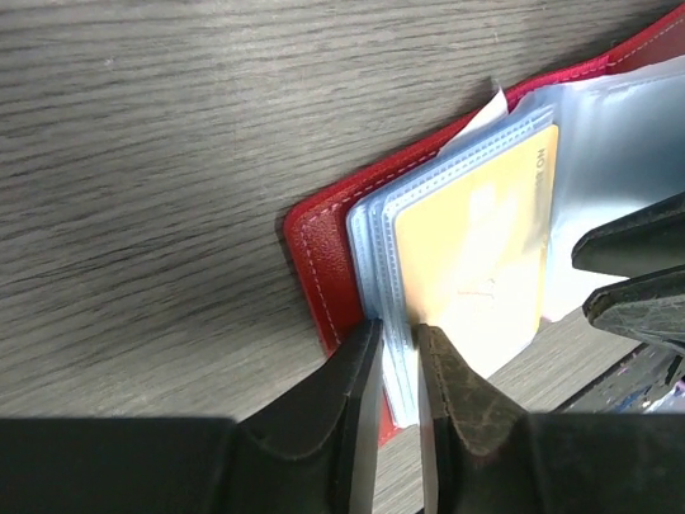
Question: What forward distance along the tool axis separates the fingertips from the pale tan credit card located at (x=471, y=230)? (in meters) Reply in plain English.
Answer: Only counting the approach direction, the pale tan credit card located at (x=471, y=230) is forward of the fingertip plane by 0.017 m.

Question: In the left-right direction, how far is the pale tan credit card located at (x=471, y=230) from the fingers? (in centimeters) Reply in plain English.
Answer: Compared with the fingertips, the pale tan credit card located at (x=471, y=230) sits off to the side by 2.0 cm right.

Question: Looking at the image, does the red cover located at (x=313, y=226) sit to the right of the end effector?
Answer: no

